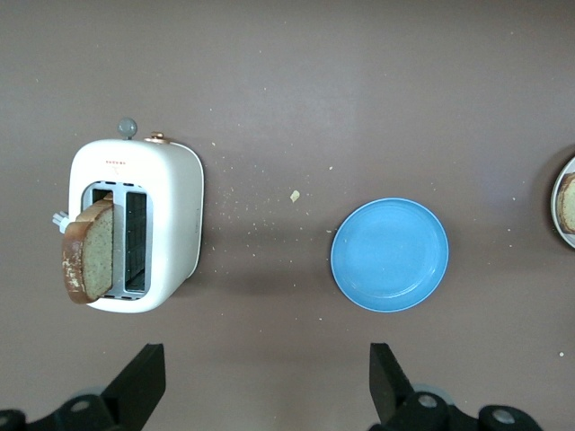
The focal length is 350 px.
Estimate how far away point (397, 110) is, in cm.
56.2
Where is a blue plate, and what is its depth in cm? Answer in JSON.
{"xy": [390, 249], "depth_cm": 59.7}
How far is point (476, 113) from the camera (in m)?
0.563
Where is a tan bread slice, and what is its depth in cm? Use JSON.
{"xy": [86, 244], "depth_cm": 37.0}
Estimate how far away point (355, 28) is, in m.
0.539
